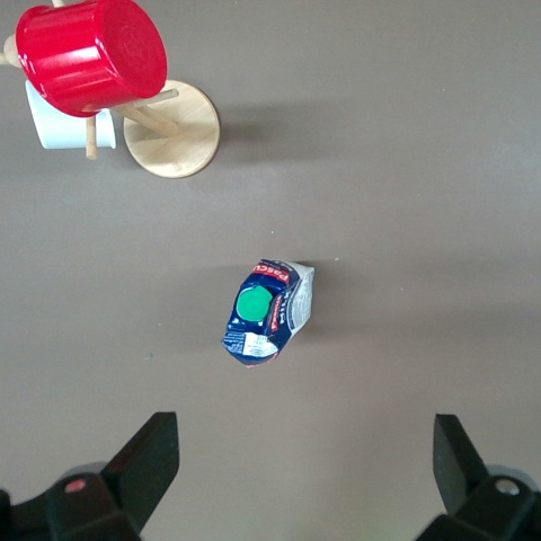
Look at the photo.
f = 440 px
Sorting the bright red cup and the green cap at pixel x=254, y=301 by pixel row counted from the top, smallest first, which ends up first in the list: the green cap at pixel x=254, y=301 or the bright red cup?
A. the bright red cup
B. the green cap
A
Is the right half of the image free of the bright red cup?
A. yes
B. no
A
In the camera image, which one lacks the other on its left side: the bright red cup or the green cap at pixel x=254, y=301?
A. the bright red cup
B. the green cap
A
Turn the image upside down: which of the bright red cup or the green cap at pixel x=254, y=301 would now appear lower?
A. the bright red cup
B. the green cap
A
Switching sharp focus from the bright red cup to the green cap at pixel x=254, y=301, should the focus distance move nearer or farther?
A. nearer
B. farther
B
